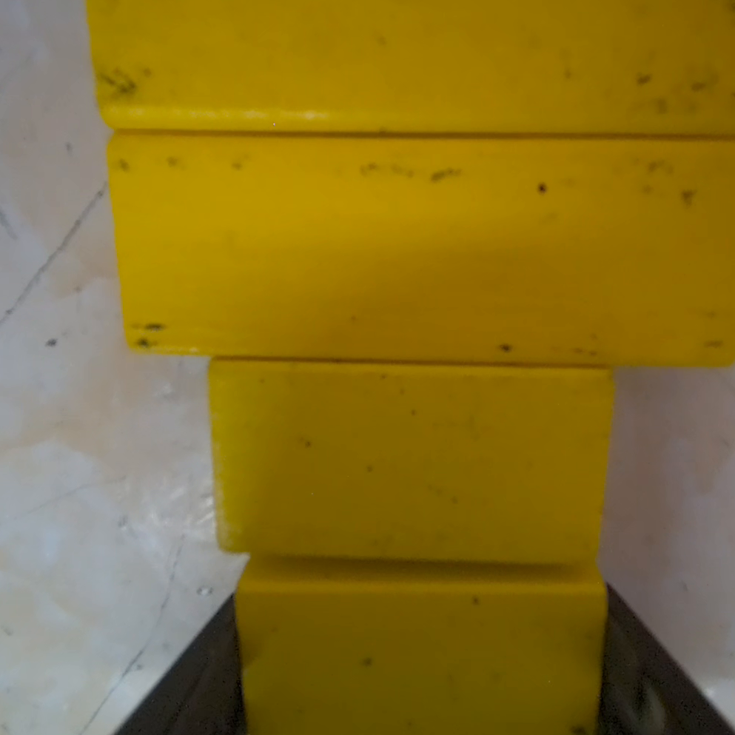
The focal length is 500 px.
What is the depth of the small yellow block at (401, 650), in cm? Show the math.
True size ≈ 5.9 cm
Opposite edges: (241, 648), (601, 654)
Apparent size = sqrt((601 - 241)^2 + (654 - 648)^2) = 360 px
Distance from the camera = focal length * true size / apparent size = 500 * 5.9 / 360 = 8.2 cm
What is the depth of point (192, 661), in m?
0.077
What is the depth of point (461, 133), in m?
0.068
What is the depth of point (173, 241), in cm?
7.1
